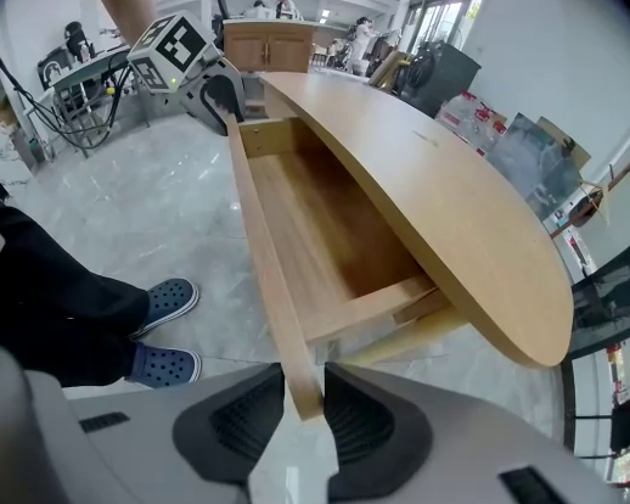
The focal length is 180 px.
Seen from the camera, pixel (324,298) lies at a depth of 151 millimetres.
Measured in 3D, the distance from pixel (235,292) to pixel (324,298) is 454 millimetres.
From the viewpoint of this photo, pixel (381,210) is 141 millimetres away.
The distance of pixel (314,202) from pixel (310,329) is about 148 millimetres.
